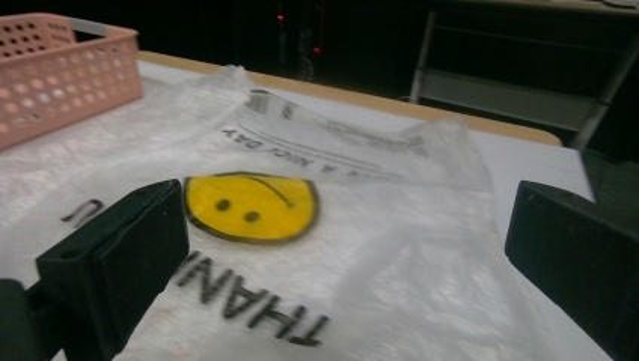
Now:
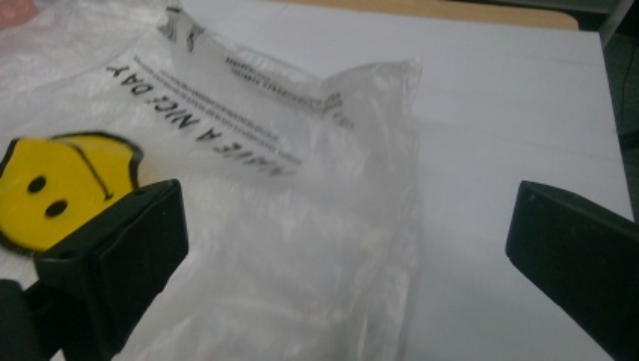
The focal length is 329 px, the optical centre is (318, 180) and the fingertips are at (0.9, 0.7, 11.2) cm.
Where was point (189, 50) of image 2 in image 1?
[286, 118]
